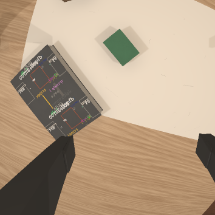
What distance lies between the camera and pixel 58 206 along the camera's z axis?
52.5 centimetres

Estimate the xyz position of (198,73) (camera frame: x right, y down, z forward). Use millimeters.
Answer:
(208, -77, 360)

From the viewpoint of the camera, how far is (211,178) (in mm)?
451

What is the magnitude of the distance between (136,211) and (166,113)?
348mm

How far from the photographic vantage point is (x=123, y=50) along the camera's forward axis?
324 mm

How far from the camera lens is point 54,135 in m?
0.397

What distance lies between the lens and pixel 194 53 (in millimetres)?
347

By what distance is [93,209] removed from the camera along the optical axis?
51.5cm

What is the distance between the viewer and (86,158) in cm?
44.9

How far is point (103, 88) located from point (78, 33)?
13.4 cm

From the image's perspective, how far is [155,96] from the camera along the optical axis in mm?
385

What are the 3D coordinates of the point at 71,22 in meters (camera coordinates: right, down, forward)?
(-0.081, -0.184, 0.348)
